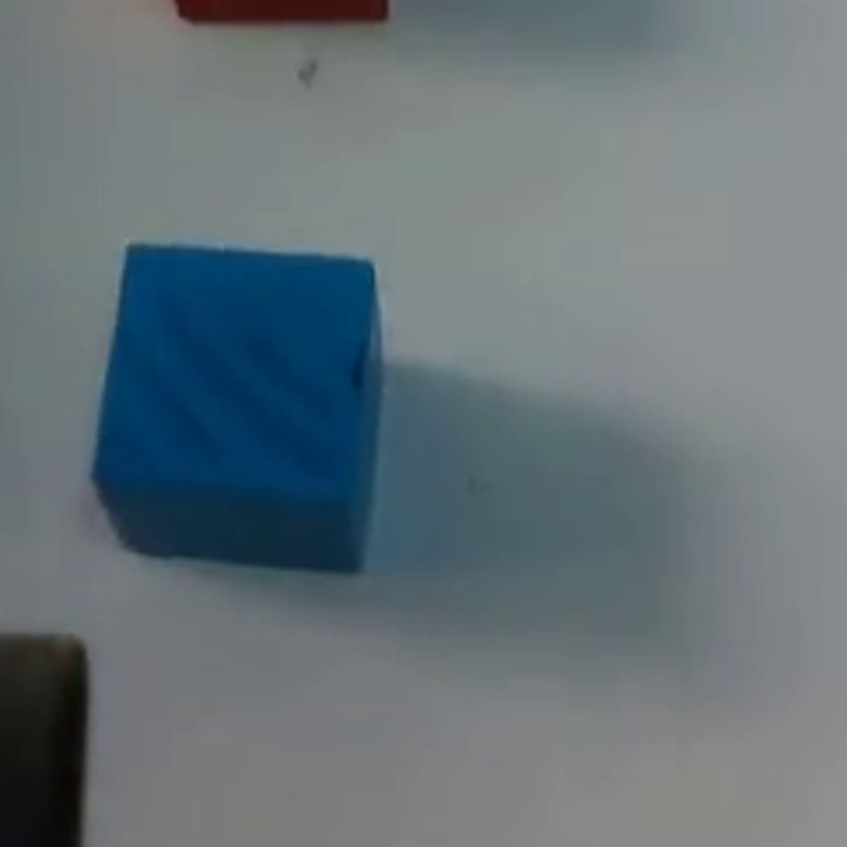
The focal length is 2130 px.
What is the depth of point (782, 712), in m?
0.410
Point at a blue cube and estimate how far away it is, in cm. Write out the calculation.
Position in the image: (246, 351)
Edge pixels: (227, 559), (251, 252)
Size in pixels = sqrt((251 - 227)**2 + (559 - 252)**2) = 308 px
True size ~ 6.2 cm
Depth = focal length * true size / size in pixels = 2130 * 6.2 / 308 = 42.9 cm
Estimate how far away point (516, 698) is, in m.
0.417
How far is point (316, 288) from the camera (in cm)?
40.8
